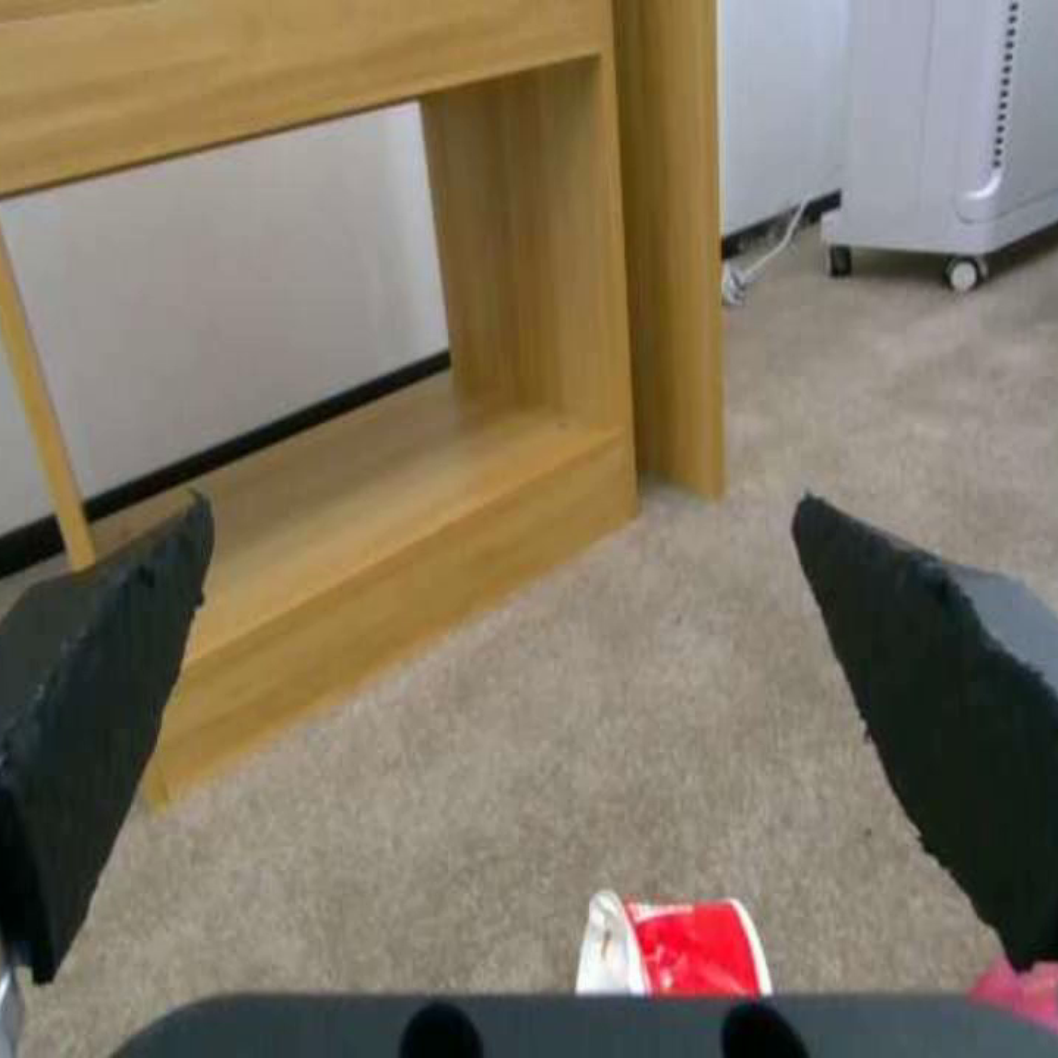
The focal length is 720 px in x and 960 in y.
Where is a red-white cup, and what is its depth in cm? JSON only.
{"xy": [700, 964], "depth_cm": 40.1}
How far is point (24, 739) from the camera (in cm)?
6.9
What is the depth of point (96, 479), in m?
1.14
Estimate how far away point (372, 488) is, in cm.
83.5
